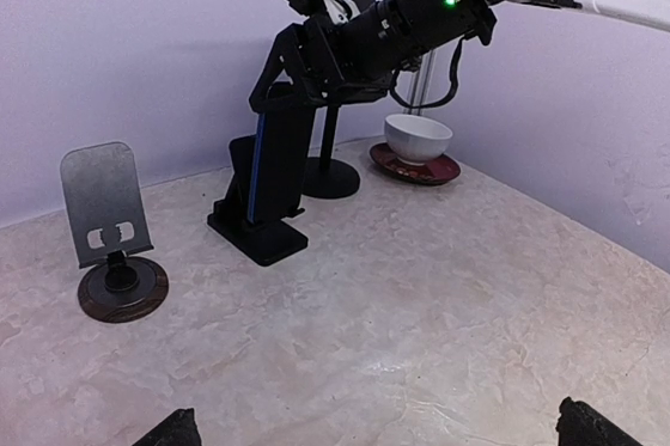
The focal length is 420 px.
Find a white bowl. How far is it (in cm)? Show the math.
Location: (416, 140)
Opposite edges: (385, 130), (446, 150)
Apparent size = sqrt((446 - 385)**2 + (150 - 130)**2) = 64 px
Actual size ~ 10.8 cm
Distance from the camera = focal length * actual size / apparent size = 420 * 10.8 / 64 = 70.9 cm
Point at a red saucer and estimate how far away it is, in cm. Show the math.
Location: (443, 170)
Opposite edges: (372, 158), (459, 175)
Apparent size = sqrt((459 - 372)**2 + (175 - 158)**2) = 89 px
Actual size ~ 14.8 cm
Distance from the camera = focal length * actual size / apparent size = 420 * 14.8 / 89 = 69.8 cm
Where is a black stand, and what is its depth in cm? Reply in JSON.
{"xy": [329, 177], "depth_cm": 60.7}
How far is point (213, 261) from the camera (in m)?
0.425
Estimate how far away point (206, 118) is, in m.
0.582
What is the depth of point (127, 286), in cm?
34.6
